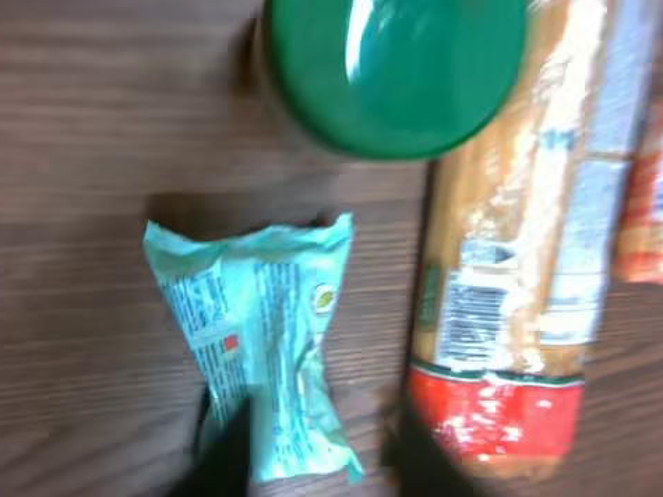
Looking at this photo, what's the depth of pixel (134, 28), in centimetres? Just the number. 16.8
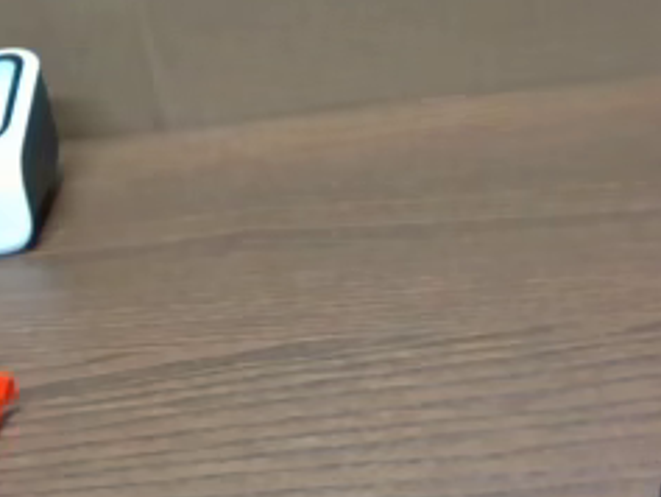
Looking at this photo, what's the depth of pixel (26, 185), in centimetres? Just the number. 51.2
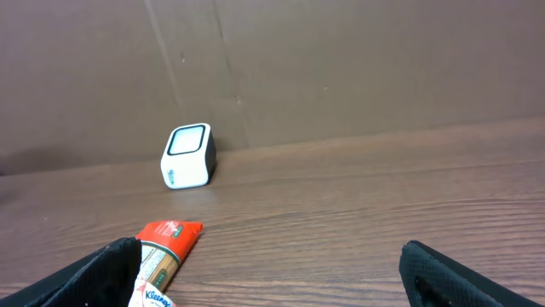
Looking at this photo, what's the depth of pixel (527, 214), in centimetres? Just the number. 32.5
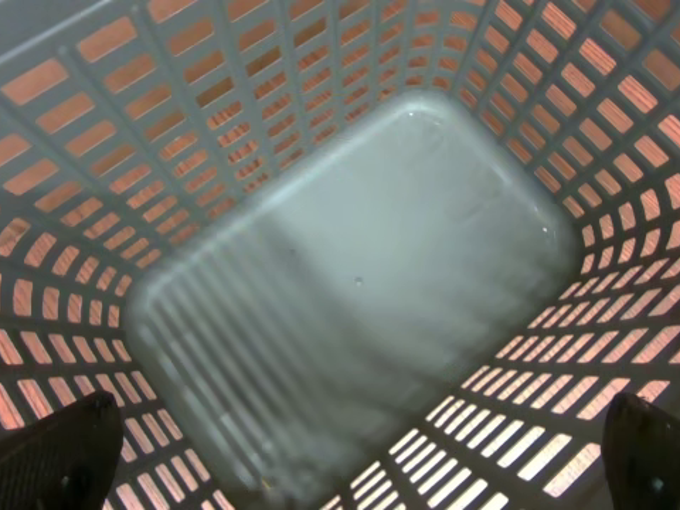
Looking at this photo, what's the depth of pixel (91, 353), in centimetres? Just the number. 32.1
